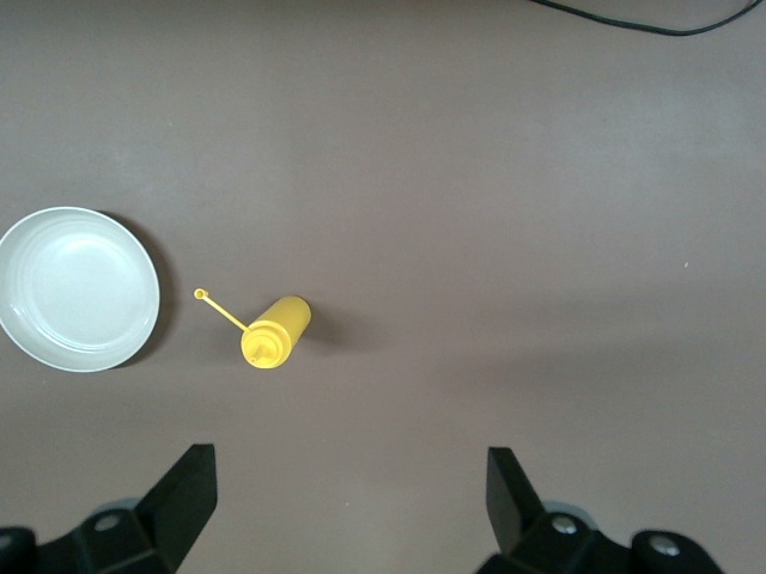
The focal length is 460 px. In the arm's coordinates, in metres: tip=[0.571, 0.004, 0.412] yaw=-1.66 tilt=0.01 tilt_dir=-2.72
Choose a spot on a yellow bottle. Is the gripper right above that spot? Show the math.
Yellow bottle: at (269, 340)
Spot straight below the gripper: (372, 295)
Error right in the picture ≈ -0.092 m
Error up in the picture ≈ -0.019 m
Picture right, in the arm's axes = (cos(yaw), sin(yaw)) = (cos(-1.66), sin(-1.66)) = (-0.089, -0.996)
Picture up, in the arm's axes = (-sin(yaw), cos(yaw)) = (0.996, -0.089)
Move = error right × picture right + error up × picture up = -0.092 × (-0.089, -0.996) + (-0.019) × (0.996, -0.089) = (-0.011, 0.093) m
Goal = tip + move = (0.571, 0.004) + (-0.011, 0.093) = (0.560, 0.097) m
Distance to move = √((-0.011)² + 0.093²) = 0.094 m
Lined up (within 0.02 m)? 0.094 ≥ 0.02, so no
